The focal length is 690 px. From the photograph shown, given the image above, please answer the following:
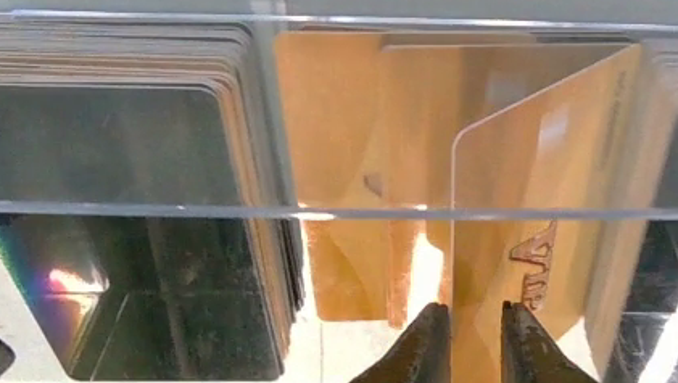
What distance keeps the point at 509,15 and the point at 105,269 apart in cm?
10.2

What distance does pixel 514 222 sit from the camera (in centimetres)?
15.9

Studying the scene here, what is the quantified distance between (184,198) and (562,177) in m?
0.081

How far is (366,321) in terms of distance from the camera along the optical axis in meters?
0.191

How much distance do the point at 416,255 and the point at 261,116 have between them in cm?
5.1

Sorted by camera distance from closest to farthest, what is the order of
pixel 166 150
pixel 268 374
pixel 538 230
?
pixel 166 150, pixel 538 230, pixel 268 374

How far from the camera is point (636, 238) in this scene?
0.147m

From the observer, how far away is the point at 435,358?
0.365 feet

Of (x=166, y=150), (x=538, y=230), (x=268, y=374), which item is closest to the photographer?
(x=166, y=150)

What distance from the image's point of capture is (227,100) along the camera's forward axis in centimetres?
13.9

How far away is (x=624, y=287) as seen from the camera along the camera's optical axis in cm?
15.6

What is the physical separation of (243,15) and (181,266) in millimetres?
55

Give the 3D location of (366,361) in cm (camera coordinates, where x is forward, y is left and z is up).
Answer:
(22.3, -0.9, -5.5)

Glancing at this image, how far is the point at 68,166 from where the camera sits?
0.456 feet

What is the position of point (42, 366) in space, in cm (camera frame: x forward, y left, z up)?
(23.6, 9.1, -5.6)

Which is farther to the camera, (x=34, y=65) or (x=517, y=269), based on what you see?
(x=517, y=269)

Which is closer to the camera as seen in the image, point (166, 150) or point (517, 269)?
point (166, 150)

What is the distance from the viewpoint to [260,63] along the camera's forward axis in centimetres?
15.1

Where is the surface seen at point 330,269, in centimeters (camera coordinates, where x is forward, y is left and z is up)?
(17.9, 0.1, -2.0)

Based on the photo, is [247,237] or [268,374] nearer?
[247,237]

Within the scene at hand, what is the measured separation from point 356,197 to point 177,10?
53 millimetres

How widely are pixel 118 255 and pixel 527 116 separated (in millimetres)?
91

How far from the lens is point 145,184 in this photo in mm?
140
